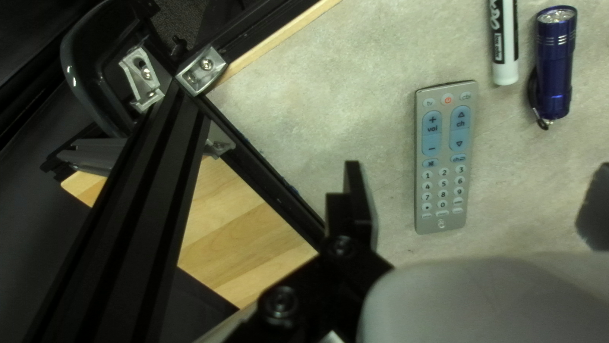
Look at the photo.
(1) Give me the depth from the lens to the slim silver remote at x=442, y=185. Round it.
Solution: About 0.35 metres
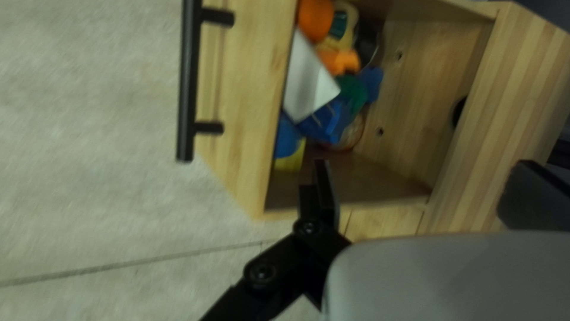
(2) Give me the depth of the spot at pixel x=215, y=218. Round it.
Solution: About 0.35 metres
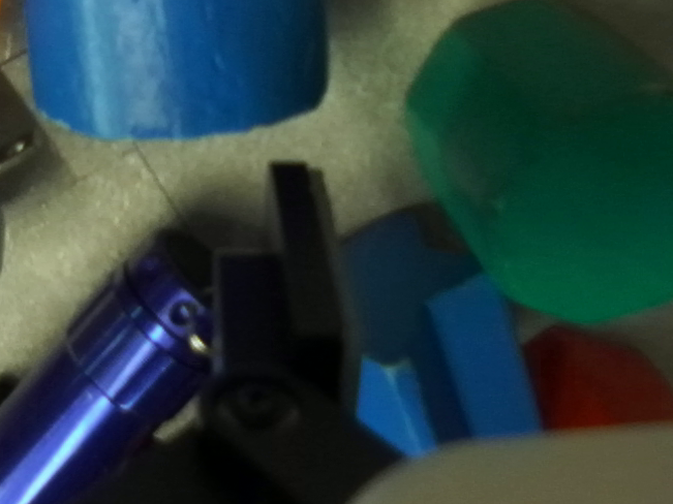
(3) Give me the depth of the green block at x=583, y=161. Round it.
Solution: About 0.16 metres
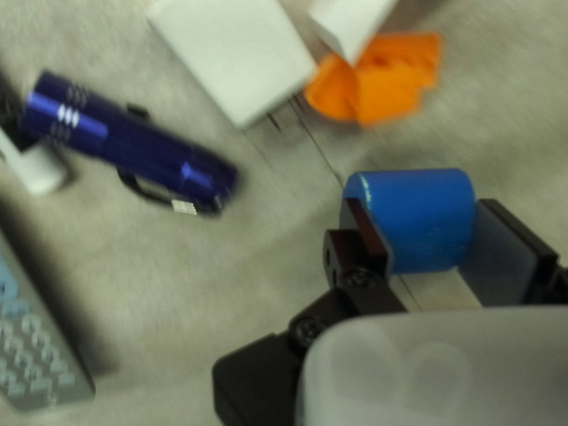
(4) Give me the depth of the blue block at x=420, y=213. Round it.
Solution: About 0.15 metres
